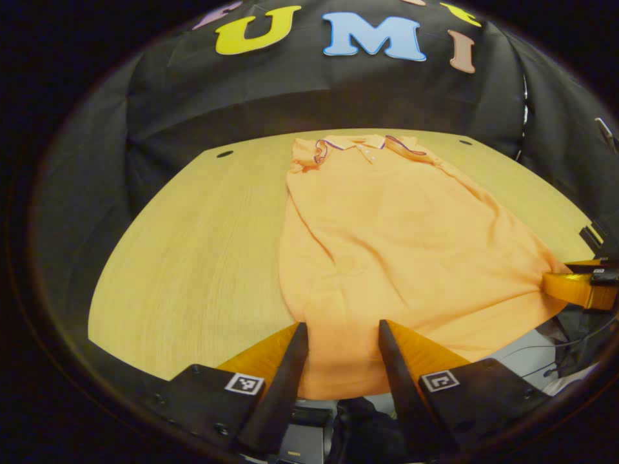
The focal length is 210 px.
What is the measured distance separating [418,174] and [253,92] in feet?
2.166

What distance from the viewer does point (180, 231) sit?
0.294 meters

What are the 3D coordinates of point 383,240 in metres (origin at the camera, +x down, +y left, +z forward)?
(0.010, -0.083, 0.221)

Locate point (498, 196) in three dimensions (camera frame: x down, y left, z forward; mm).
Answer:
(-81, -350, 263)

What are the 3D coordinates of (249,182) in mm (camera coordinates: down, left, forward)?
(-109, 120, 387)

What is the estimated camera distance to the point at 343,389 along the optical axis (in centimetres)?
10.4

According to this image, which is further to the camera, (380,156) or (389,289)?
(380,156)

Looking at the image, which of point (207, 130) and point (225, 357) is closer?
point (225, 357)

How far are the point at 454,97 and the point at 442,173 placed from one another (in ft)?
2.055

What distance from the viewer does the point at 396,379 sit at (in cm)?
6.7

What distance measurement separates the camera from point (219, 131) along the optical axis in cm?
67.7

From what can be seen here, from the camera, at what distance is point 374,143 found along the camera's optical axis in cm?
48.0

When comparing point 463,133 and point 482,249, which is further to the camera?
point 463,133

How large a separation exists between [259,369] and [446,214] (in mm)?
291

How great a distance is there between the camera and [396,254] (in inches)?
7.91

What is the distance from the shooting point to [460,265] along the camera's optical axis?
0.571 ft

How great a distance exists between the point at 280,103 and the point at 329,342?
78.8cm

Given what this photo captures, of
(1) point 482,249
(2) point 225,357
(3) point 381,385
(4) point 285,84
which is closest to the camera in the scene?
(3) point 381,385

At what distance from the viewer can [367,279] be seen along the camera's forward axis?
182mm

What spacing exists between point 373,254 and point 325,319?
9.3 cm

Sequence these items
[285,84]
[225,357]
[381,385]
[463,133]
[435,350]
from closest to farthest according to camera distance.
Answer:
[435,350] → [381,385] → [225,357] → [285,84] → [463,133]

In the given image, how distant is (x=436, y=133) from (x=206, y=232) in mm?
868

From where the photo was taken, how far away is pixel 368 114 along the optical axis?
632 millimetres
